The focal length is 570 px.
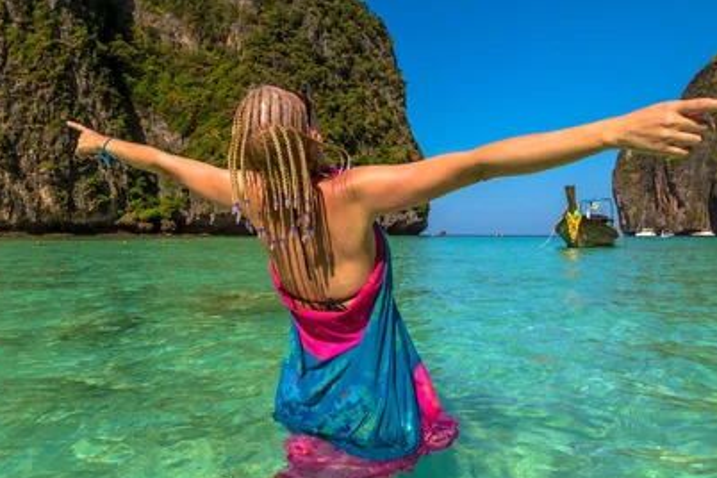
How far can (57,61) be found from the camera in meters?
46.3

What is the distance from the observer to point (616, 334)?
581 cm

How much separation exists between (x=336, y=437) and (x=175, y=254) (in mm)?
20439

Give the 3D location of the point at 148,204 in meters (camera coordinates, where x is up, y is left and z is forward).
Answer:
(2.82, 16.96, 46.75)

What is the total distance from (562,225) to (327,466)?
2903 centimetres

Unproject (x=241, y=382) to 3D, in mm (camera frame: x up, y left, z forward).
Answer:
(-1017, 826, 4073)

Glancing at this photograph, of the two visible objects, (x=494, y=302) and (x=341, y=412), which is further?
(x=494, y=302)

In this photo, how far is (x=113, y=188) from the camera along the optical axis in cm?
4542

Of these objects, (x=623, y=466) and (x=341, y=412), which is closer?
(x=341, y=412)

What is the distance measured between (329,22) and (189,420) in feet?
222

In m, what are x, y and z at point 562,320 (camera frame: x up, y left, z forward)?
(-0.96, -2.41, 6.72)

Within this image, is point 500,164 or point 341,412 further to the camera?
point 341,412

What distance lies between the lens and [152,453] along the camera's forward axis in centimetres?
280

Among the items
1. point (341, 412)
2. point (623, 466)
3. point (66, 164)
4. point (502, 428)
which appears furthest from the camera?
point (66, 164)

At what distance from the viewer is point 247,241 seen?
125ft

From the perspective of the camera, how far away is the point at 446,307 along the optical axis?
25.9 ft

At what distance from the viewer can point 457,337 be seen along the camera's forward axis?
226 inches

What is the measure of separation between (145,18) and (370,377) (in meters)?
66.5

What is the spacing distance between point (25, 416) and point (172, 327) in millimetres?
2852

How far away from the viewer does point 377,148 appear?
62.5 m

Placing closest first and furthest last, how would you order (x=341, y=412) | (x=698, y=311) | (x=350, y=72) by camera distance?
1. (x=341, y=412)
2. (x=698, y=311)
3. (x=350, y=72)

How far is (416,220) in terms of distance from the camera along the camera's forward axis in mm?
58357

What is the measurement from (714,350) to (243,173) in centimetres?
473
